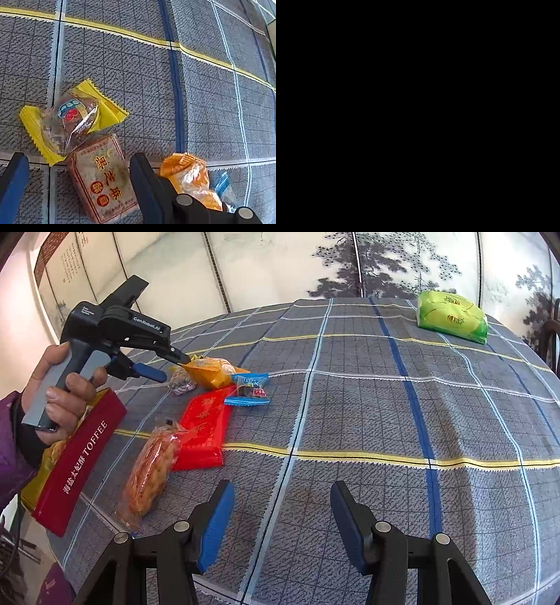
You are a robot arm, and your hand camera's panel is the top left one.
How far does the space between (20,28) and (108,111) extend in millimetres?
90

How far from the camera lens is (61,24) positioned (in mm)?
154

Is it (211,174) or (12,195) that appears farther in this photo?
(211,174)

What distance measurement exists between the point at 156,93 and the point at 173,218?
0.120 meters

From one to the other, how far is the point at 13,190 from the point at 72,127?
0.047m

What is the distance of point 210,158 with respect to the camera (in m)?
0.197

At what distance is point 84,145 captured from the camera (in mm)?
121

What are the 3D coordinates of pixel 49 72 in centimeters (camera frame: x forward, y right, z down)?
(14.0, -6.0, -2.7)

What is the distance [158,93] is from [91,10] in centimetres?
9.0

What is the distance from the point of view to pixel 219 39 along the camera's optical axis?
0.257m

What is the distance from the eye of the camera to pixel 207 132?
201mm

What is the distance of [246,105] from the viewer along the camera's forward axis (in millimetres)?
251

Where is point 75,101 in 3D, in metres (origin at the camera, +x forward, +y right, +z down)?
(0.123, -0.036, -0.006)

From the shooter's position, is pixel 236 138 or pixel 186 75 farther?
pixel 236 138

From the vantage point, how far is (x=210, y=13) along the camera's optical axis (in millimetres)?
266

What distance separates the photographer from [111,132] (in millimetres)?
153

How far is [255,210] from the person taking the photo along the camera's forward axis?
22.6cm

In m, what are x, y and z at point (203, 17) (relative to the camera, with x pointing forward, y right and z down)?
(0.255, 0.089, -0.116)

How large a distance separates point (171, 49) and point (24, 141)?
0.151 m

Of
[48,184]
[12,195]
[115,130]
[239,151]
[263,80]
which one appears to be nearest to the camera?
[12,195]

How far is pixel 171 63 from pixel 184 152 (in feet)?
0.259

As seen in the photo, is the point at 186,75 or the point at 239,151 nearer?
the point at 186,75

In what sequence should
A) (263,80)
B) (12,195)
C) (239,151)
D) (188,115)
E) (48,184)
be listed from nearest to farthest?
(12,195), (48,184), (188,115), (239,151), (263,80)
